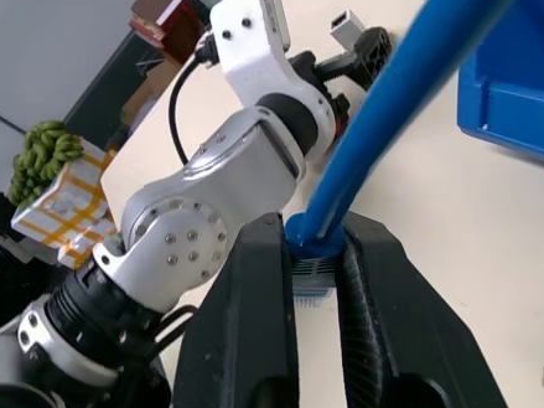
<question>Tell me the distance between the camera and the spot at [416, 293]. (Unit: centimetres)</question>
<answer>7.0cm</answer>
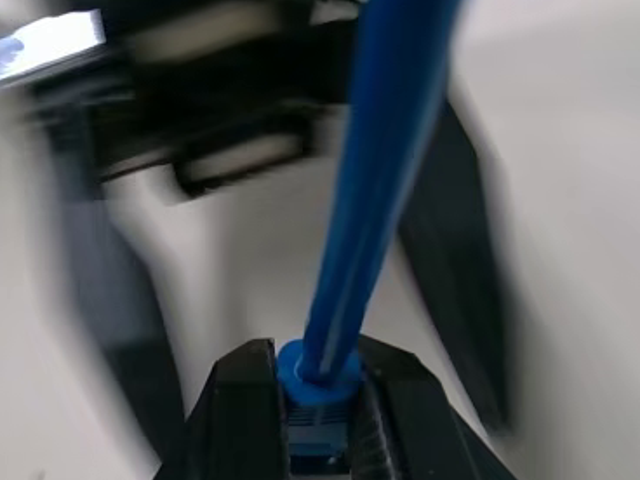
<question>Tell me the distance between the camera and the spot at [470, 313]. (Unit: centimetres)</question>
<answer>11.1cm</answer>
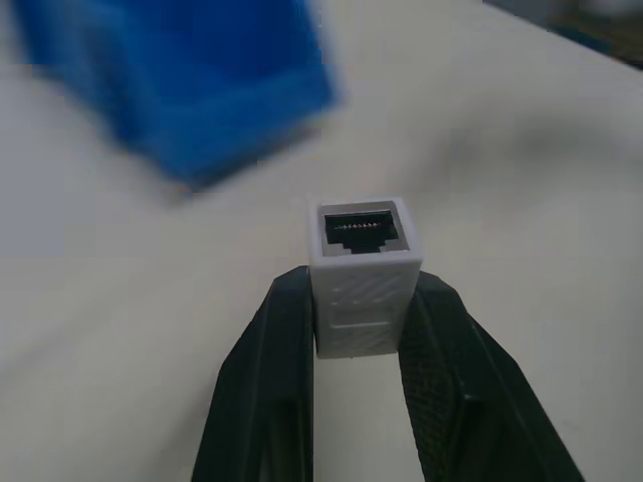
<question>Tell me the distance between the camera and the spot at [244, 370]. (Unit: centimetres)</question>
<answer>6.3cm</answer>
